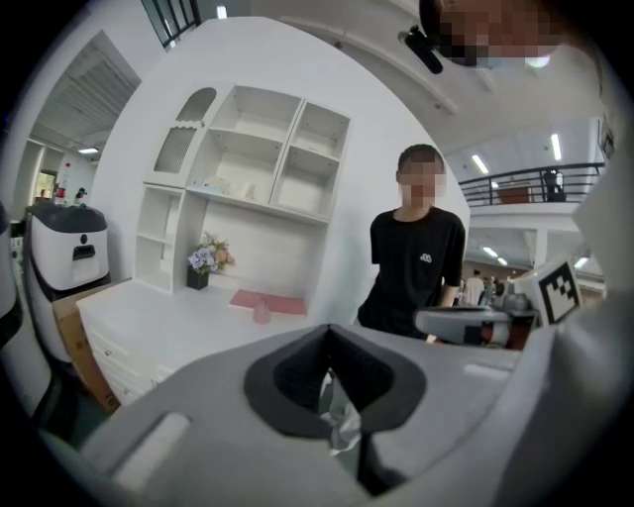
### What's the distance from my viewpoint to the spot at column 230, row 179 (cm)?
81

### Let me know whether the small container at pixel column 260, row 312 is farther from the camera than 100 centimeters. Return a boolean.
False

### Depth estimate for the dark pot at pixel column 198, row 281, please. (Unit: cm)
71

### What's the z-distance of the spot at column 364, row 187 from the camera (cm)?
105

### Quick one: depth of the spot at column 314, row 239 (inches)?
39

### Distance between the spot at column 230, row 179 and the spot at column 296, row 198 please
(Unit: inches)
18

